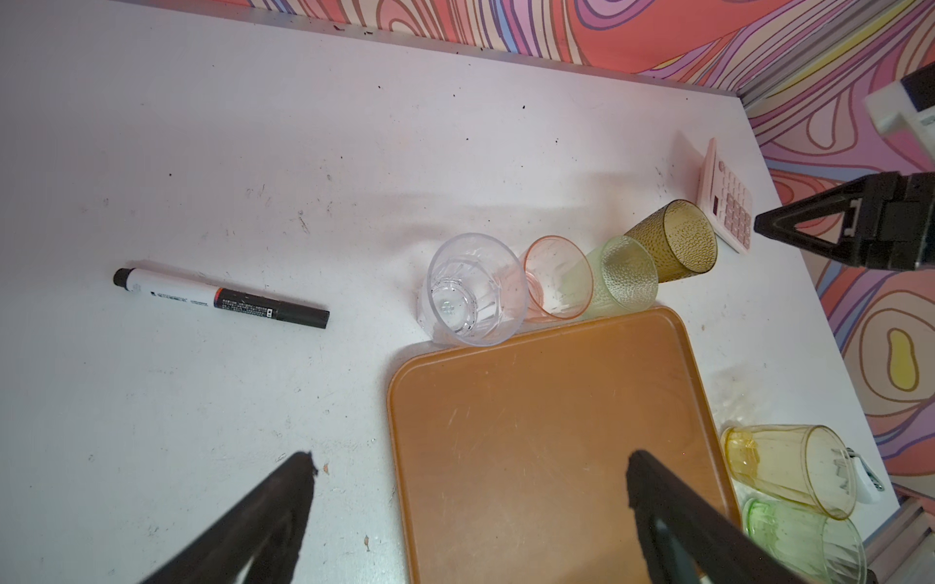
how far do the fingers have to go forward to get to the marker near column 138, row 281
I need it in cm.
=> Approx. 15.6 centimetres.
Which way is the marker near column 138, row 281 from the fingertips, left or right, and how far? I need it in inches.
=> 9.4 inches to the left.
